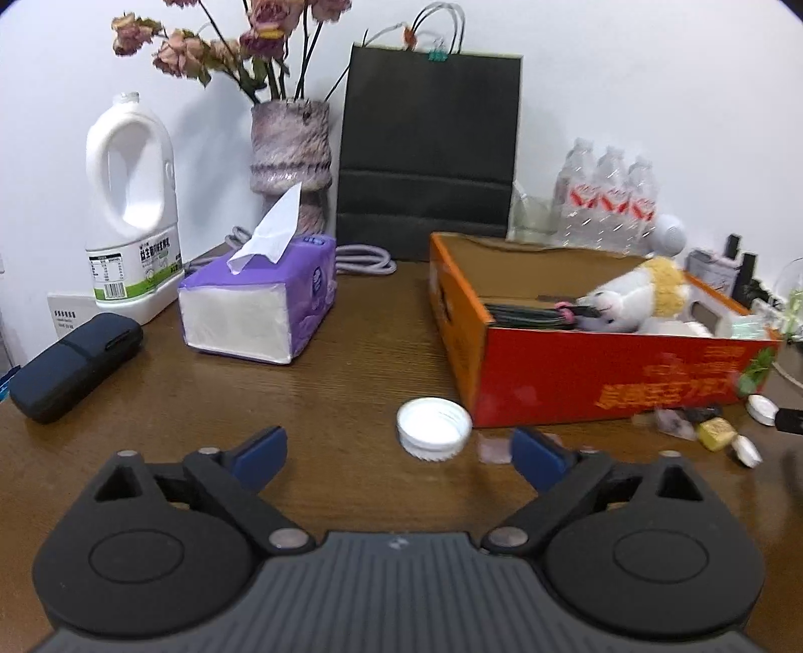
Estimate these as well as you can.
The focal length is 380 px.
Of the white jug @ (x=133, y=211) and the white bottle cap @ (x=434, y=427), nearest the camera position is the white bottle cap.
Of the black paper bag @ (x=429, y=151) and the plush toy @ (x=638, y=297), the one with the larger depth is the black paper bag.
To fit around the white bottle cap @ (x=434, y=427), the fingers should spread 4.2 cm.
